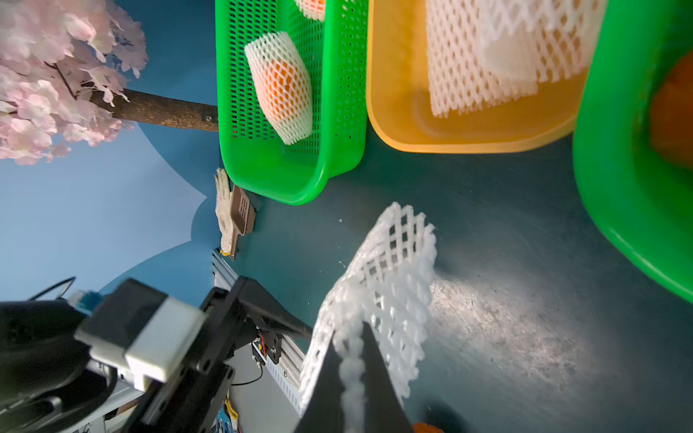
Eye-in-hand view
Is it the case that point (x=495, y=332) is closer to the camera than point (x=380, y=341)? (Y/N)
N
how far is it point (x=503, y=58) to point (x=185, y=332)
I need it in mm.
247
what is distance between point (x=380, y=341) and point (x=495, y=332)
I need it in mm.
180
is the camera less than 210 mm away from point (x=308, y=120)
(Y/N)
N
